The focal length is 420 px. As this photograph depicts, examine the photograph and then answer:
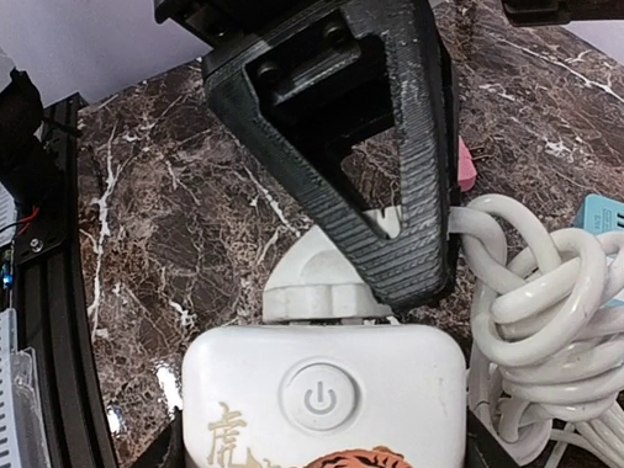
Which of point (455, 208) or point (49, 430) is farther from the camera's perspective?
point (49, 430)

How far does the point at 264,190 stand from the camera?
0.38m

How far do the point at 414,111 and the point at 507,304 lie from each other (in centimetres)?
5.3

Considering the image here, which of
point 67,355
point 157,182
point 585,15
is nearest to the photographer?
point 585,15

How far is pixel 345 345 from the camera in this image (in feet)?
0.25

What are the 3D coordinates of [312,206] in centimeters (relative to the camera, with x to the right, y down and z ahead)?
(0.0, -0.7, 10.5)

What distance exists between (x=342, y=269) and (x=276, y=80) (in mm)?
53

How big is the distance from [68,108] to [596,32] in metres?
0.79

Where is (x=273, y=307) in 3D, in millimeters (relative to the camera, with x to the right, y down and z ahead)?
(-10, 19, 110)

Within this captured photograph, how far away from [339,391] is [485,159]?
13.69 inches

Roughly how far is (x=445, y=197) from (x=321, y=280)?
37 mm

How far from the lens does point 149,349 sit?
0.972 feet

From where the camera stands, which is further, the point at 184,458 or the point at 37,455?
the point at 37,455

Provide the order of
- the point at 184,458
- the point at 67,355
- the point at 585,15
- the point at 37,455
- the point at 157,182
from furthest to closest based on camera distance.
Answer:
the point at 157,182, the point at 67,355, the point at 37,455, the point at 585,15, the point at 184,458

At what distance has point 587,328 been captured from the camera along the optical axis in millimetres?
91

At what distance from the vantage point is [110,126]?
0.48 metres

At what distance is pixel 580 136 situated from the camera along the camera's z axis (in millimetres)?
371

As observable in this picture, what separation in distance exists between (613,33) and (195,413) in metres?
0.68

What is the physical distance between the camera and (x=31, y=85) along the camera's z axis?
328 millimetres

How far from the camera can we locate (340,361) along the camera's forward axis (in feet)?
0.25

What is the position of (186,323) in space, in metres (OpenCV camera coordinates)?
(-0.095, 0.068, 0.307)

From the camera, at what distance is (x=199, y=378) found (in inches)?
3.02

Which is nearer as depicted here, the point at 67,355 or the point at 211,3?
the point at 211,3
